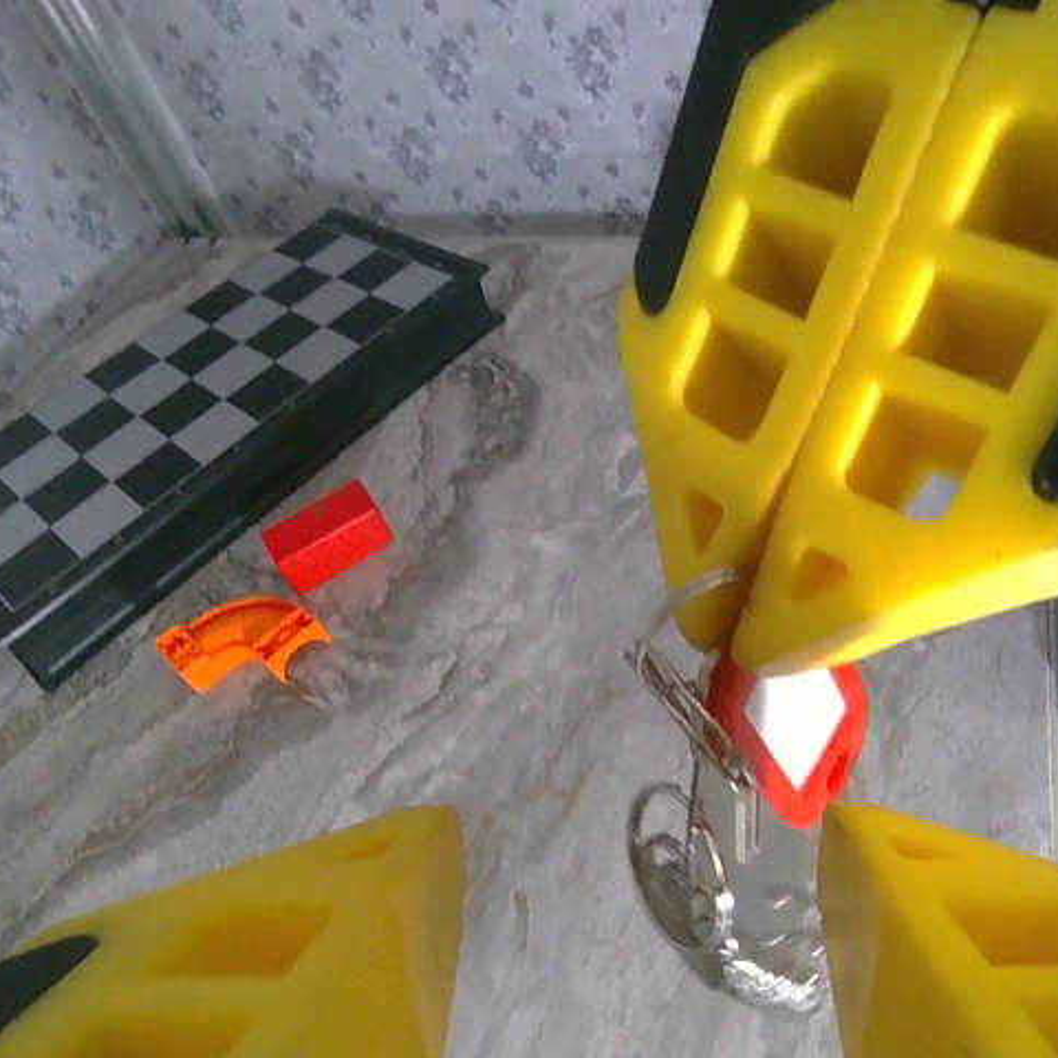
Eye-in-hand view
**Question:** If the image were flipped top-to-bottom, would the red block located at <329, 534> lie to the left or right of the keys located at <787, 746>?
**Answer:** left

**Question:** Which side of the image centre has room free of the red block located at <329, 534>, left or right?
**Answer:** right

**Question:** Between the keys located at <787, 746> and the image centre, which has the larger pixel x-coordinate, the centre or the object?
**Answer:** the object

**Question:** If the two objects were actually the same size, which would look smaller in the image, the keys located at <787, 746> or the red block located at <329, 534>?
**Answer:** the red block

